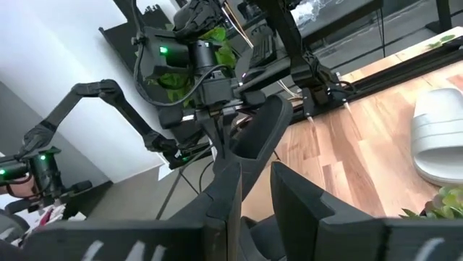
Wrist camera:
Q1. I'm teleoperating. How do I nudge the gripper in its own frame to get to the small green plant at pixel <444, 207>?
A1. 23.8cm to the right, 12.8cm down, 13.2cm forward

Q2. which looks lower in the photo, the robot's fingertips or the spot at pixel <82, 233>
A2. the spot at pixel <82, 233>

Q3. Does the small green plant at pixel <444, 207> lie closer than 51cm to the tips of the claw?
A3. yes

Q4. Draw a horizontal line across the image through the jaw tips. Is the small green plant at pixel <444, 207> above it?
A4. no

